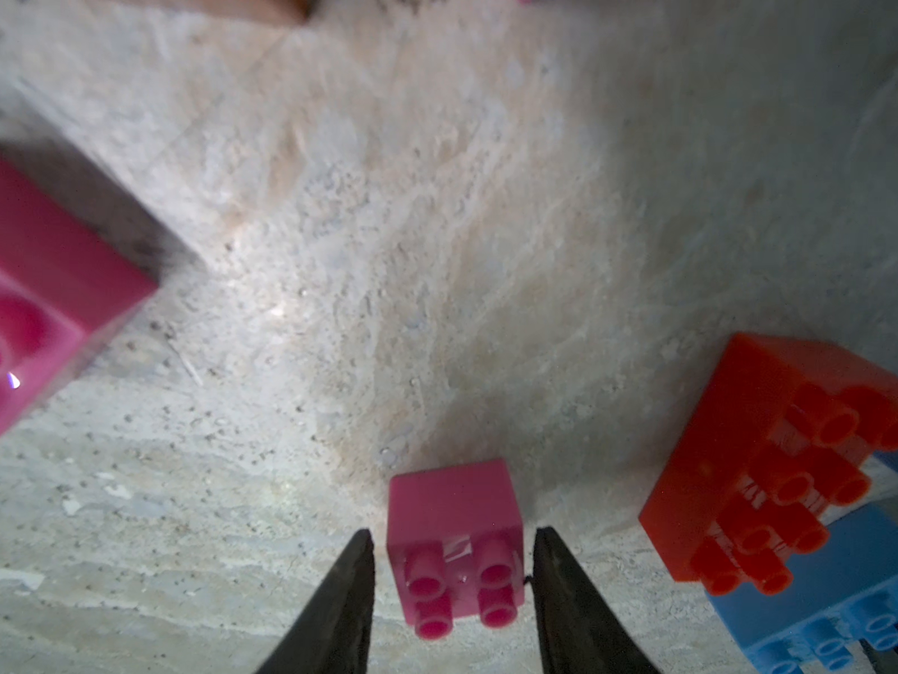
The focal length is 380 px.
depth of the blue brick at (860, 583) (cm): 12.1
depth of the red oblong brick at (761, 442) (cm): 8.4
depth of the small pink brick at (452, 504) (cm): 8.9
